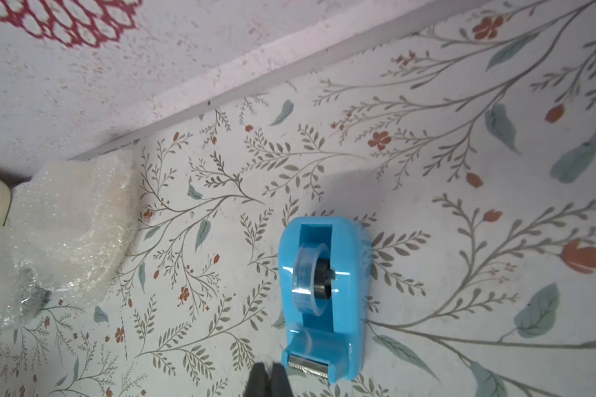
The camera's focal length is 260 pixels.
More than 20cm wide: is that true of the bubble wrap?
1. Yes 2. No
2
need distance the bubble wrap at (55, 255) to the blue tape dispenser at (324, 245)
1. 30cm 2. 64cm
1
